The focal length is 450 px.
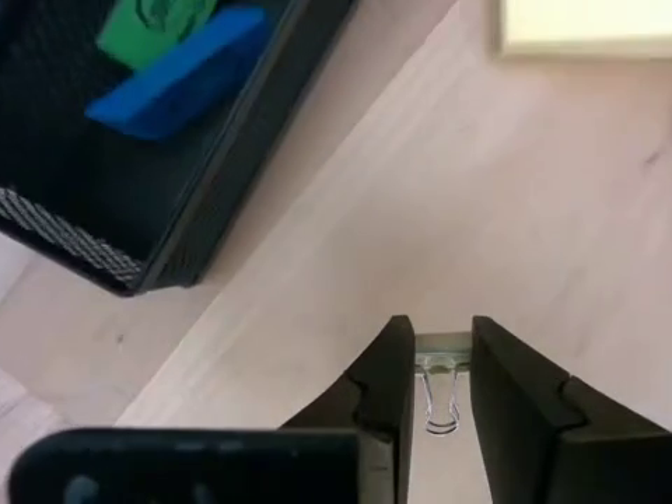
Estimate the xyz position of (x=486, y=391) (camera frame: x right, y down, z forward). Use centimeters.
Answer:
(2.4, 2.2, 7.0)

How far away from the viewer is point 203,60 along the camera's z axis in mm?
115

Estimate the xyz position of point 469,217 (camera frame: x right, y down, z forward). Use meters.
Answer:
(0.039, -0.010, 0.129)

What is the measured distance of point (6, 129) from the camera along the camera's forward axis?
0.434 feet

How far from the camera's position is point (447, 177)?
0.129 meters

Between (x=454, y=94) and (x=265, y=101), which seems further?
(x=454, y=94)

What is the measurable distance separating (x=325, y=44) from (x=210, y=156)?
0.171 ft

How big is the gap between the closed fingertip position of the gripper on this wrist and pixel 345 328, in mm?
31

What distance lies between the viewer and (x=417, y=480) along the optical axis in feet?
0.431

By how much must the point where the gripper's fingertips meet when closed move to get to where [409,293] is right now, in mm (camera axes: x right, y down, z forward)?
(0, -8, 23)

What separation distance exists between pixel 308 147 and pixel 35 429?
0.113m

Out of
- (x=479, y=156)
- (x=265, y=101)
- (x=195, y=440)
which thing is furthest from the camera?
(x=479, y=156)

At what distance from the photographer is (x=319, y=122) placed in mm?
132

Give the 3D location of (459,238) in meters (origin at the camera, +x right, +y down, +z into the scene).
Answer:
(0.036, -0.004, 0.129)

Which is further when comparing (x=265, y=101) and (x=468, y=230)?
(x=468, y=230)

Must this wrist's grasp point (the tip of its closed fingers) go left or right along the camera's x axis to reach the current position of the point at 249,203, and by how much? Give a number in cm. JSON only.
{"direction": "left", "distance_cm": 4.6}

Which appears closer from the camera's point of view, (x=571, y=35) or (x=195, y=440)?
(x=195, y=440)

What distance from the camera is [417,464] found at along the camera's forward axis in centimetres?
13.1

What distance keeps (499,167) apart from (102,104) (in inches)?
4.18

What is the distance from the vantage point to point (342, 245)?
5.19 inches

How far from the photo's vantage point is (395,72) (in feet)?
0.425

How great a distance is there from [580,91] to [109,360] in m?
0.158

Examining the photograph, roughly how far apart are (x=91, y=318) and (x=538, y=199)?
0.134 m

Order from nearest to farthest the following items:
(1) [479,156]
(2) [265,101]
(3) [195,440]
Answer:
(3) [195,440], (2) [265,101], (1) [479,156]

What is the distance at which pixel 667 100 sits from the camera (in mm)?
123

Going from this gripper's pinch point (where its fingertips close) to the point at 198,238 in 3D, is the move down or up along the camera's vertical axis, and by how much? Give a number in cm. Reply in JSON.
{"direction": "up", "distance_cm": 2.3}
